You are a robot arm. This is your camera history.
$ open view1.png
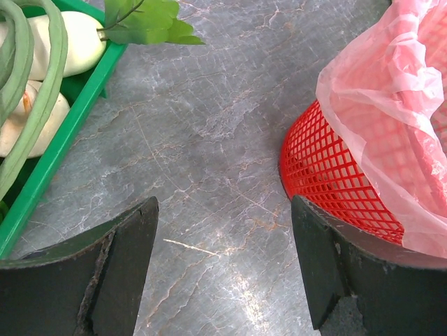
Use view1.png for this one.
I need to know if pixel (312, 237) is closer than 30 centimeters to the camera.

Yes

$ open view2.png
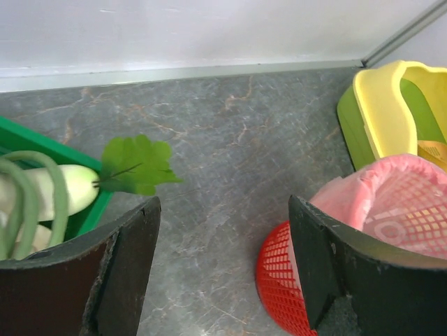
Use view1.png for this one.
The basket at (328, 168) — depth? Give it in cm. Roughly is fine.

It's 25 centimeters away.

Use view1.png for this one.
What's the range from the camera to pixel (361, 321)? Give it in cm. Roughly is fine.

About 7 centimeters.

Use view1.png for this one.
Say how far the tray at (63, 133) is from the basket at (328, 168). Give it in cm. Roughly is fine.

It's about 24 centimeters.

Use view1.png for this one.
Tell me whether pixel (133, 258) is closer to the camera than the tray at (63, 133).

Yes

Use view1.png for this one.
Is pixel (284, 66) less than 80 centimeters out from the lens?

Yes

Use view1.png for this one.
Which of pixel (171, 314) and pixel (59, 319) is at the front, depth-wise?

Going with pixel (59, 319).

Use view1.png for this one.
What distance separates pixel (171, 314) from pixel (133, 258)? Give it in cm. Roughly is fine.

The distance is about 22 centimeters.

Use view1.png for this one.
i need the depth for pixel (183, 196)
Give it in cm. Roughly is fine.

Depth: 32 centimeters.

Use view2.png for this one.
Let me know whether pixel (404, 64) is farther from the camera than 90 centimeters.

No

